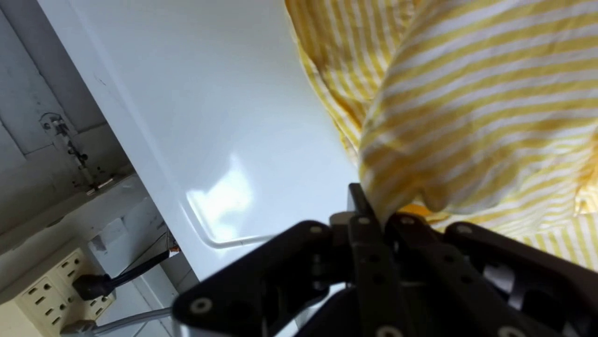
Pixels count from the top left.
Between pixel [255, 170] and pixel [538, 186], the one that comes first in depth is pixel [538, 186].
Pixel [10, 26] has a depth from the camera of 46cm.
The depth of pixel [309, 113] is 27cm.
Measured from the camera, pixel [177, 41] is 27cm away.
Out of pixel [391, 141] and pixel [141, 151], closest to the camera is pixel [391, 141].
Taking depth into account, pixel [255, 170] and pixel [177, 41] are 12cm apart.
